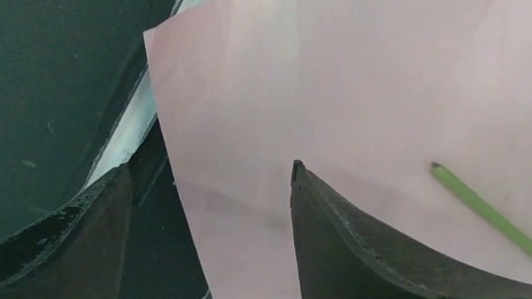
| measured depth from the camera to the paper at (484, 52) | 168 millimetres |
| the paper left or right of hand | right |
